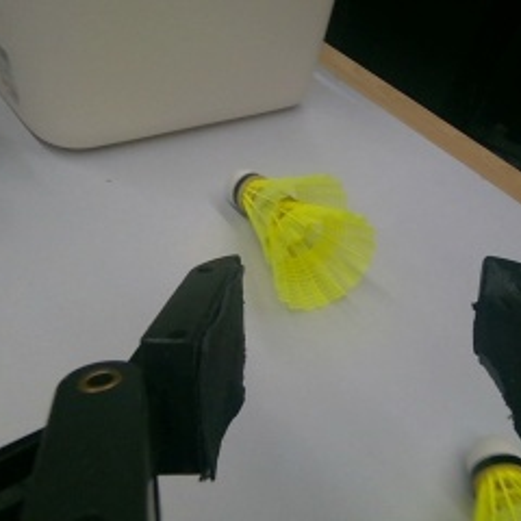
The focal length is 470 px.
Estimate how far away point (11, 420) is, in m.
0.195
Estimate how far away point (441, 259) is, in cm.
33.9
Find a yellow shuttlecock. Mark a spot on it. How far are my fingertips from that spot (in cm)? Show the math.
Where the fingertips would meet: pixel (357, 288), depth ≈ 11.2 cm
Yellow shuttlecock: pixel (326, 276), depth ≈ 28.9 cm
Ahead = object depth - fingertip depth = 28.9 - 11.2 = 17.7 cm
Right of the fingertips ≈ -0.5 cm
Down from the fingertips ≈ 0.4 cm
Distance = sqrt(ahead^2 + right^2 + down^2) = sqrt(17.7^2 + (-0.5)^2 + 0.4^2) = 17.7 cm
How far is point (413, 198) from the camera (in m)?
0.385
